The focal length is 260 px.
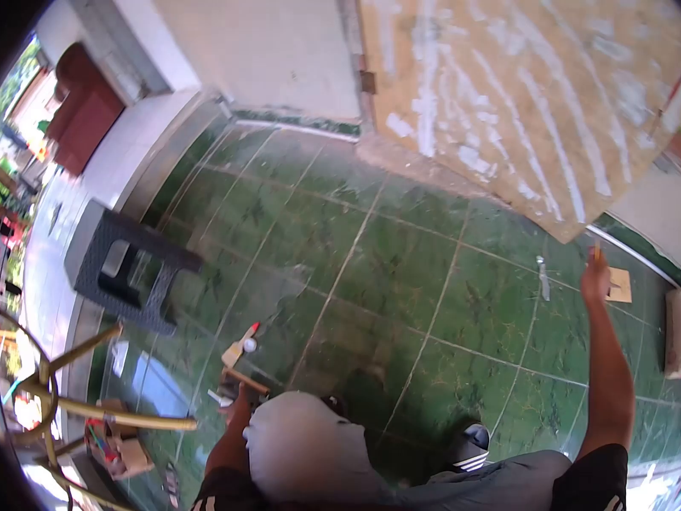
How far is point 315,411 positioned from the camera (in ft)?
1.007

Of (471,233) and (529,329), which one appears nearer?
(529,329)

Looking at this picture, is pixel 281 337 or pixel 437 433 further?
pixel 281 337

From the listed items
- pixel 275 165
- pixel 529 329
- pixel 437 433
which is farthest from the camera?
pixel 275 165

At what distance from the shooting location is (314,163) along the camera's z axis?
38.60 inches

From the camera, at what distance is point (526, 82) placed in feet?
1.174

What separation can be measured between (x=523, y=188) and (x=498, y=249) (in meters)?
0.212

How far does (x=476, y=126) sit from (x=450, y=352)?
2.069 feet

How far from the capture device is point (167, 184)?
3.322 ft

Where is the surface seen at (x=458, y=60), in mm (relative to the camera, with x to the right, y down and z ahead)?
(263, -463, 443)

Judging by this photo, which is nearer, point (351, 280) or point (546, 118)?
point (546, 118)

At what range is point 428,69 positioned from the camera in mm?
527

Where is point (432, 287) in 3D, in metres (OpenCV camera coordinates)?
(0.264, 0.093, 0.720)

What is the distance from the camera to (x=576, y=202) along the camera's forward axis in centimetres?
48.8

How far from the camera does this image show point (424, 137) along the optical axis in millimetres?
772

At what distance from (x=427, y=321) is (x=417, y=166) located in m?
0.522

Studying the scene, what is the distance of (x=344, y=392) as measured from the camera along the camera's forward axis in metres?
0.654

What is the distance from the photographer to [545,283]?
0.643m

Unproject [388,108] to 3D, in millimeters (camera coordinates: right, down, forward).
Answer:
(154, -496, 776)

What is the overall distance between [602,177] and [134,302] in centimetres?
177.5

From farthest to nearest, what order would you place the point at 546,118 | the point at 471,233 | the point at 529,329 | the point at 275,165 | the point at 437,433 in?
the point at 275,165, the point at 471,233, the point at 529,329, the point at 437,433, the point at 546,118

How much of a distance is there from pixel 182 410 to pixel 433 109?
1304mm

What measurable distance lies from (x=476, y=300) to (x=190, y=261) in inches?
40.75
